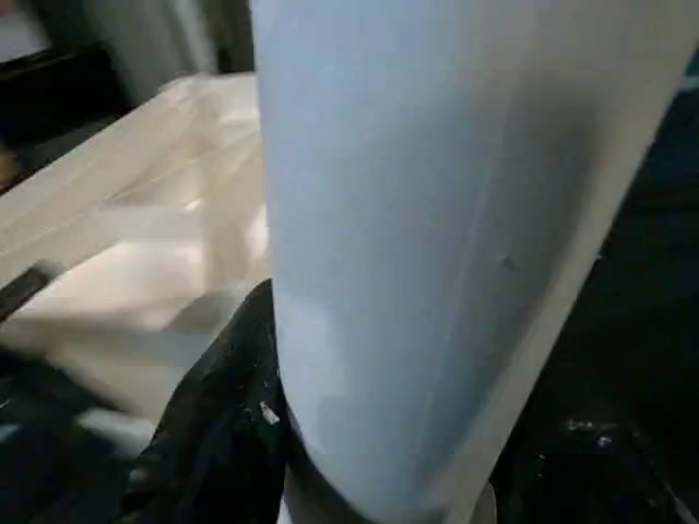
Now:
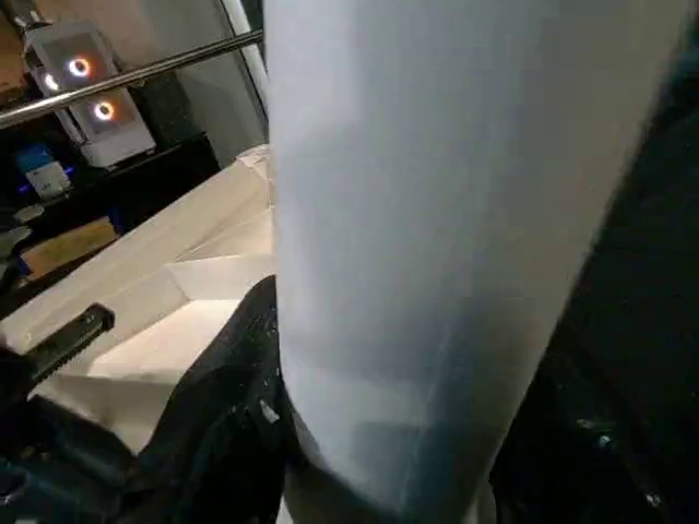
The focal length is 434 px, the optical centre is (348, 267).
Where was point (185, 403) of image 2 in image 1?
on the gripper
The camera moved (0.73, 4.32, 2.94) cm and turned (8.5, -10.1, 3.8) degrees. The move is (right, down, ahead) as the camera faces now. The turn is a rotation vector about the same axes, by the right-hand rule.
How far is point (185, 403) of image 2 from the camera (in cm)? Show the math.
Match in image 1: it moves with the camera, so can't triangulate
Estimated depth ≈ 6.5 cm
